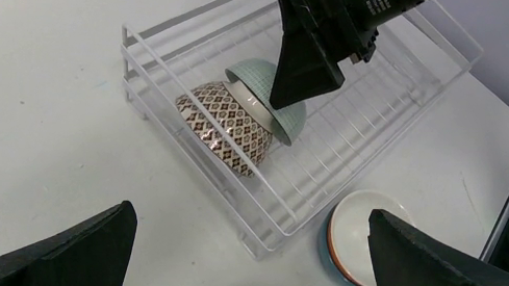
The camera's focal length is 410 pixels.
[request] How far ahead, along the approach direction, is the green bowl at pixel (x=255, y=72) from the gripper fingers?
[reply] Approx. 10.2 inches.
